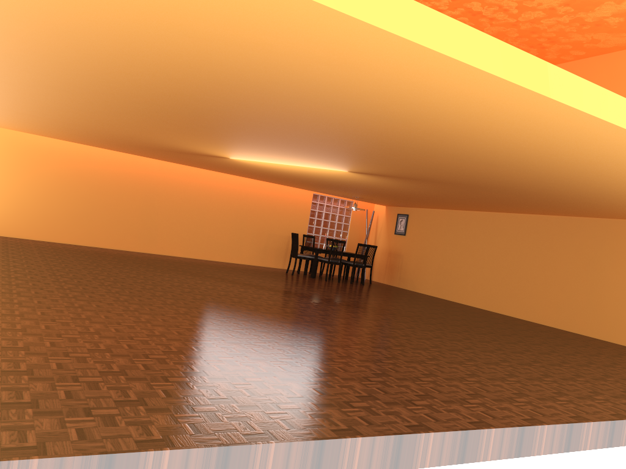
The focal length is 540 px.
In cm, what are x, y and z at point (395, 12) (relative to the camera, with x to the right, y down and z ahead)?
(34, -92, 225)

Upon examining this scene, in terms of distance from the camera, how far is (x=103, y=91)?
4.39m

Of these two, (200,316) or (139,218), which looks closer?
(200,316)

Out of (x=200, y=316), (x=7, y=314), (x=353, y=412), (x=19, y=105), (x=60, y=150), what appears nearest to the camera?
(x=353, y=412)

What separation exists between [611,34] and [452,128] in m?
5.24

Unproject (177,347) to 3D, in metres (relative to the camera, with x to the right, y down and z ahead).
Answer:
(-0.85, 0.71, 3.41)

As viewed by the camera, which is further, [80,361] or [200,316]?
[200,316]

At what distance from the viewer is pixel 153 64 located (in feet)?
10.9

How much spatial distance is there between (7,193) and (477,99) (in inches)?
330

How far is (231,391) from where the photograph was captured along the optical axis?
2696mm

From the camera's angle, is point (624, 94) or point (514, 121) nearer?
point (514, 121)

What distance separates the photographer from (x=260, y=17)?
2311 millimetres

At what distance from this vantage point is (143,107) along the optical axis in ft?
15.9

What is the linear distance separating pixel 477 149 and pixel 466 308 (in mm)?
5348

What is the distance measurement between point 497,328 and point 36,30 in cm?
612

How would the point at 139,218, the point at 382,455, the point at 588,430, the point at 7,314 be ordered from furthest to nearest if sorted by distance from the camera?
the point at 139,218, the point at 7,314, the point at 588,430, the point at 382,455

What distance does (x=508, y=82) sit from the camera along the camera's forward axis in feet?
8.67

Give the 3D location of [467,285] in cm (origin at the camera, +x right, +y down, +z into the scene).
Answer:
(281, 93, 986)

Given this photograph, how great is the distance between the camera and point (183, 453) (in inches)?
76.6

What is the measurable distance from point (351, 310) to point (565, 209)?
3434 millimetres

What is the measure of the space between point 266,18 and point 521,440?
97.0 inches

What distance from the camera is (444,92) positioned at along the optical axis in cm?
297

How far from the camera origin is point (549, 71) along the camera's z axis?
9.03 feet
